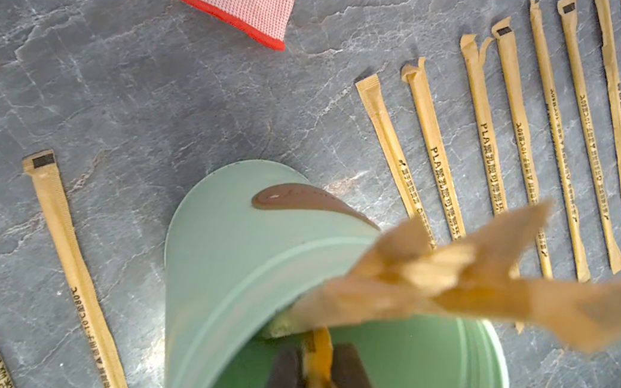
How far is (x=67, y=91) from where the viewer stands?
0.208 meters

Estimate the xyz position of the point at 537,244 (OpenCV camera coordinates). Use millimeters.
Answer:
(189, 37, 344)

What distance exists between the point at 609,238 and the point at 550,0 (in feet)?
0.682

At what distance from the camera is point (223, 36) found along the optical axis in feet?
0.744

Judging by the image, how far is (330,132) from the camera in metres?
0.262

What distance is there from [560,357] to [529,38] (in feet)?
0.880

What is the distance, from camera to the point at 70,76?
0.678 ft

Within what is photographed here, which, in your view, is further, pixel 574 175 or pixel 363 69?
pixel 574 175

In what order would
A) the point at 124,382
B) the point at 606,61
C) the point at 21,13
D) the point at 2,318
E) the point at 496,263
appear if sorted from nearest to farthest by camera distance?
the point at 496,263
the point at 21,13
the point at 2,318
the point at 124,382
the point at 606,61

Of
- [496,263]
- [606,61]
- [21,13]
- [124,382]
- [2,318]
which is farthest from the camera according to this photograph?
[606,61]

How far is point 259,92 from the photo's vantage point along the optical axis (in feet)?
0.791

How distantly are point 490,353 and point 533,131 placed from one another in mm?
240

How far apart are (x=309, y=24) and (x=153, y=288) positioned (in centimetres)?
17.7

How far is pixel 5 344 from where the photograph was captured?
22.8 centimetres

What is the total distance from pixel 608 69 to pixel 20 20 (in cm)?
42.1

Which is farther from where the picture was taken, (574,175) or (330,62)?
(574,175)

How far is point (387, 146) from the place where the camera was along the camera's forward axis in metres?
0.278

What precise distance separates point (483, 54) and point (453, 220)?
11.7 centimetres

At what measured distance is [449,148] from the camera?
29.6 cm

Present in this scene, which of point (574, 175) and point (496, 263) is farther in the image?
point (574, 175)

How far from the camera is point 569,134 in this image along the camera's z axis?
0.334 meters

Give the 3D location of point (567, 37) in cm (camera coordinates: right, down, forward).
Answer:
(20.5, -11.7, 31.0)

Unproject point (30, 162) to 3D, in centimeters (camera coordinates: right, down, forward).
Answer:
(-14.5, -1.6, 20.8)
